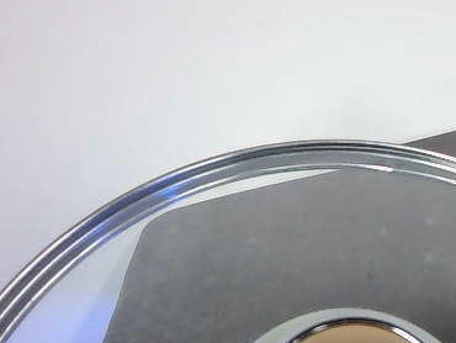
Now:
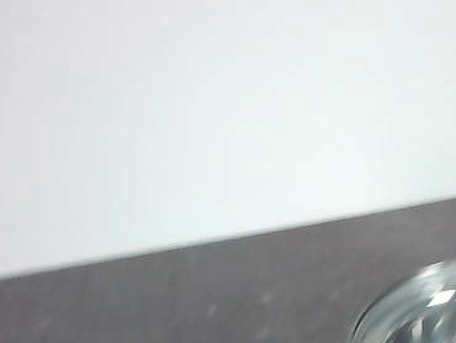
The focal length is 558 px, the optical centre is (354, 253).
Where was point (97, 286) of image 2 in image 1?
[288, 207]
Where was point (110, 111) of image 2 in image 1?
[284, 50]
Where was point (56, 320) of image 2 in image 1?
[261, 239]
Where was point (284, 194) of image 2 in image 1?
[443, 106]
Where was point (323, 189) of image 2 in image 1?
out of view
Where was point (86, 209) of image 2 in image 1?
[271, 137]
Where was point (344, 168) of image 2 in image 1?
out of view
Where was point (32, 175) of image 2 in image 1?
[227, 113]
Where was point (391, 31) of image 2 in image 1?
out of view
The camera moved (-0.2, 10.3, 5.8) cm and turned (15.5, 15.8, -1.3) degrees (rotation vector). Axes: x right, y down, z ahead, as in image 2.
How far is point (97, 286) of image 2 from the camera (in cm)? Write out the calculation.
Match in image 1: (288, 207)
Lens distortion: small
Corrected for the turn = (288, 207) rotated by (-15.5, -15.8, 1.3) degrees = (118, 359)
Shift in y = 359 − 286 = 73 px
Pixels from centre = 359 − 253 = 106 px
Depth = (focal length × move down − pixels from centre × move ahead) ÷ shift = (558 × 10.3 − 106 × 5.8) ÷ 73 = (5747.4 − 614.8) ÷ 73 = 5132.6 ÷ 73 = 70.3 cm
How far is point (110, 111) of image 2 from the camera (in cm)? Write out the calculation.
Match in image 1: (284, 50)
Lens distortion: small
Corrected for the turn = (284, 50) rotated by (-15.5, -15.8, 1.3) degrees = (130, 198)
Shift in y = 198 − 111 = 87 px
Pixels from centre = 198 − 253 = -55 px
Depth = (focal length × move down − pixels from centre × move ahead) ÷ shift = (558 × 10.3 − (-55) × 5.8) ÷ 87 = (5747.4 − (-319)) ÷ 87 = 6066.4 ÷ 87 = 69.7 cm
